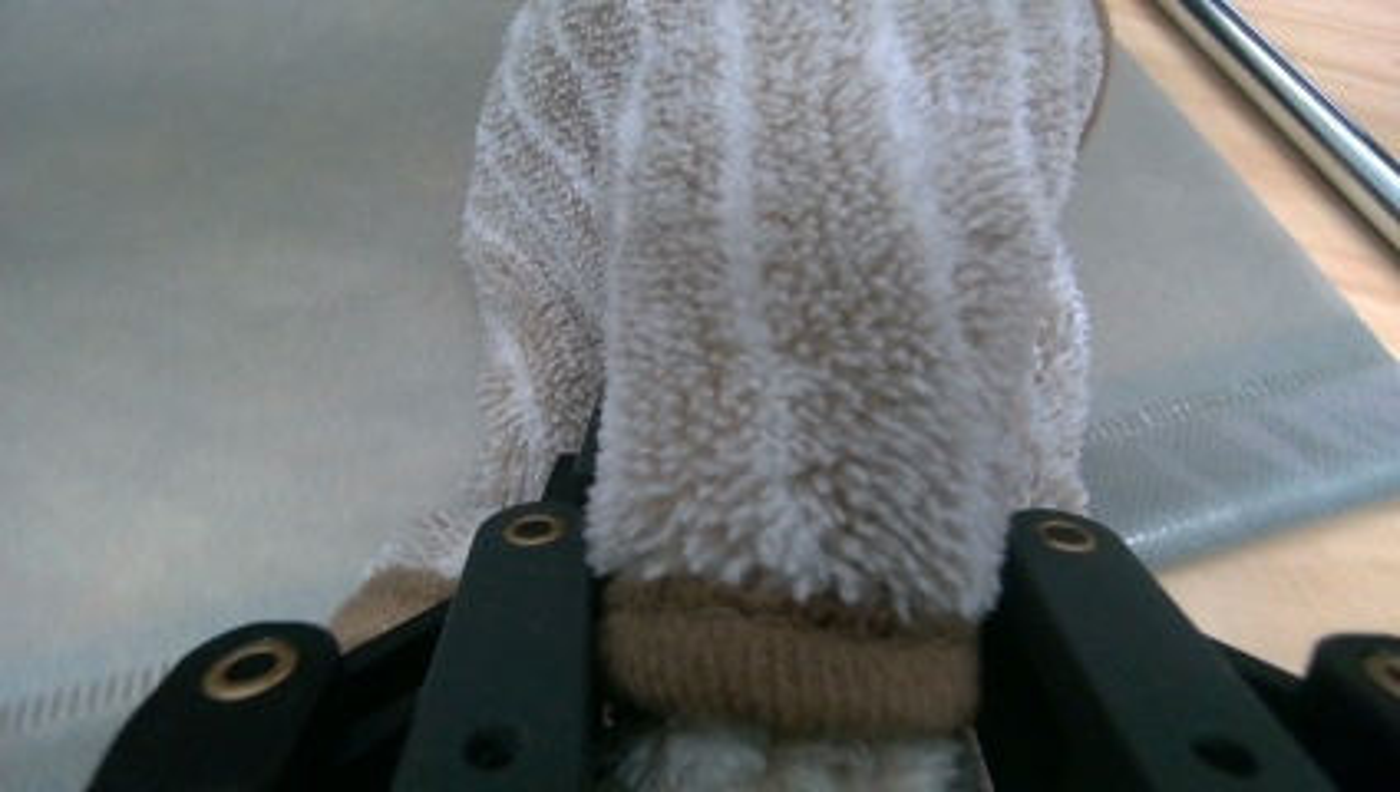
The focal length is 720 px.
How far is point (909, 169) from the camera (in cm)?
8.0
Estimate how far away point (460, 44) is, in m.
0.169
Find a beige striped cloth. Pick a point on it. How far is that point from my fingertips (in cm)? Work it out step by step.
Where the fingertips would meet: pixel (755, 438), depth ≈ 11.2 cm
Beige striped cloth: pixel (794, 331), depth ≈ 7.4 cm
Forward = object depth − fingertip depth = 7.4 − 11.2 = -3.8 cm
Right of the fingertips ≈ 0.1 cm
Down from the fingertips ≈ -1.3 cm
Total distance = √(forward² + right² + down²) = √((-3.8)² + 0.1² + (-1.3)²) = 4.0 cm
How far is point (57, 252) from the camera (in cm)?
13.5
